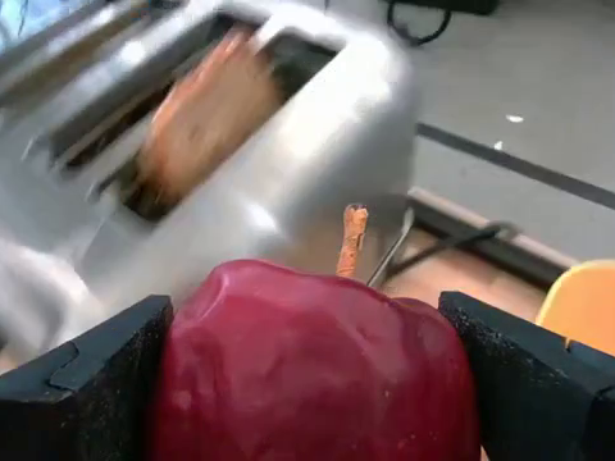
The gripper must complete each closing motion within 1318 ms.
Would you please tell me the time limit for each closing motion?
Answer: Each closing motion must be completed within 1318 ms.
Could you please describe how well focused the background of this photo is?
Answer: The background is blurry and out of focus.
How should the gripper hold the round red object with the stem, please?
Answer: Gently, to avoid bruising it.
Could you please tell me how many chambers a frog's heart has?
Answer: A frog's heart has three chambers.
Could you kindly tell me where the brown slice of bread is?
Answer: In a slot of the silver toaster.
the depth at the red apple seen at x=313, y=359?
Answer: 3.0 inches.
